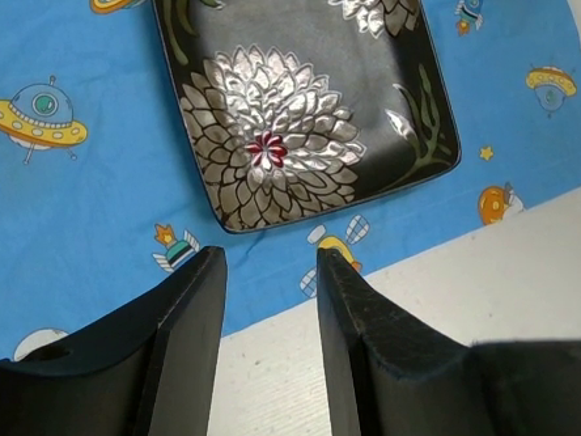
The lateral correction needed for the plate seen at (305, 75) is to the right.
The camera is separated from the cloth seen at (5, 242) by thirty centimetres.
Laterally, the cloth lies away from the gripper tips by sixteen centimetres to the left.
